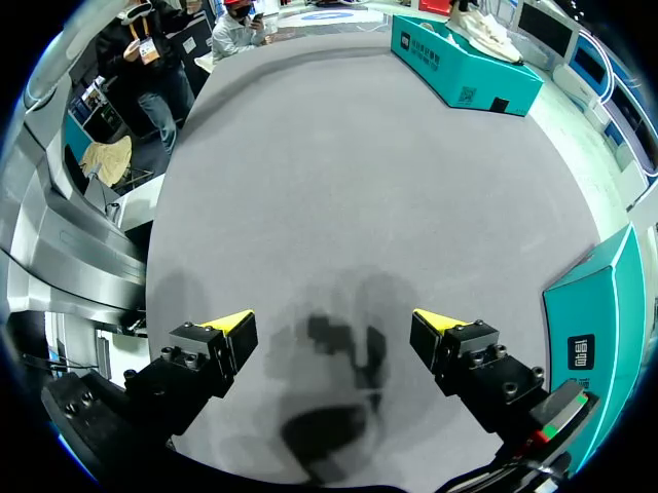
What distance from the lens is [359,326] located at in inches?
8.88

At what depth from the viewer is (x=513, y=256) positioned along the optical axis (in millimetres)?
236

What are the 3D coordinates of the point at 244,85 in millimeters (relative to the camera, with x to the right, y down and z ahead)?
(-241, -406, 448)

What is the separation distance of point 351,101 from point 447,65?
22.9cm

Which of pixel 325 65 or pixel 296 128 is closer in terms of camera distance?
pixel 296 128

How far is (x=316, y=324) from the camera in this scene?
0.230 metres

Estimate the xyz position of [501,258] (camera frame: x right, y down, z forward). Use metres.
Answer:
(0.234, 0.031, 0.237)

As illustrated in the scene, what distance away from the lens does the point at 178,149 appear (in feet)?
1.221

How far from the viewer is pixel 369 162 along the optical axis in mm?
309

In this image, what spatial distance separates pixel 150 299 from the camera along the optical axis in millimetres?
247

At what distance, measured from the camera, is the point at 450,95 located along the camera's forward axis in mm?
337

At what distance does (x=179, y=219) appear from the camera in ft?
0.978

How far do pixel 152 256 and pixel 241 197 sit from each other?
0.641ft

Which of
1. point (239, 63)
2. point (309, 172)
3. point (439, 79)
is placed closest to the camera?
point (309, 172)

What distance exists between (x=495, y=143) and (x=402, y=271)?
340 mm

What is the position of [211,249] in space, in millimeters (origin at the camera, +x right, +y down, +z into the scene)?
(-173, 18, 273)

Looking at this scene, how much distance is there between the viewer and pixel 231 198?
302 mm

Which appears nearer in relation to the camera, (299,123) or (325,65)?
(299,123)

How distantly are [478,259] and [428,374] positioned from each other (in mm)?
159

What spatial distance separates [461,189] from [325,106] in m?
0.291

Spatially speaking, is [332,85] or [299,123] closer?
[299,123]

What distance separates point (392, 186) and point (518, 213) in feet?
0.741

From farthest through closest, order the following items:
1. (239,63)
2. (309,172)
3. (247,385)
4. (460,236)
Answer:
(239,63) > (309,172) > (460,236) > (247,385)
